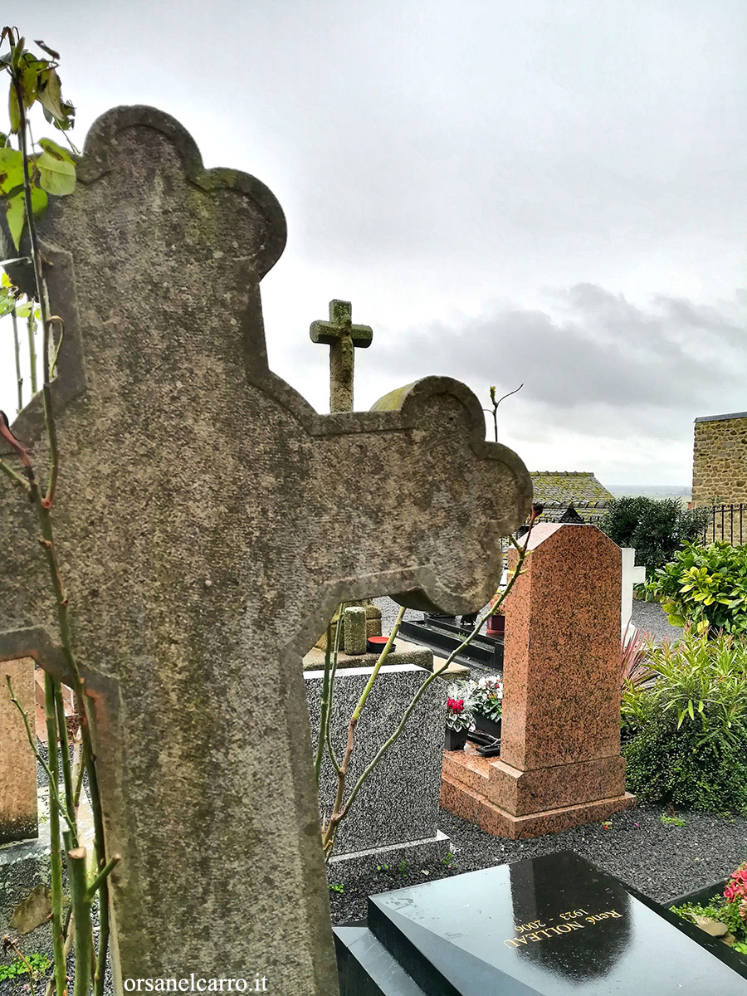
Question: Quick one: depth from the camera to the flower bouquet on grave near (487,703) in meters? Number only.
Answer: 4.14

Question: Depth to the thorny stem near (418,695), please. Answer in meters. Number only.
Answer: 1.73

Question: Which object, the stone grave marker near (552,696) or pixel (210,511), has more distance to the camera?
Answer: stone grave marker near (552,696)

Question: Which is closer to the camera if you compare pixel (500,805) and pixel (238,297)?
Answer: pixel (238,297)

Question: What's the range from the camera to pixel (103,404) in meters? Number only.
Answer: 1.57

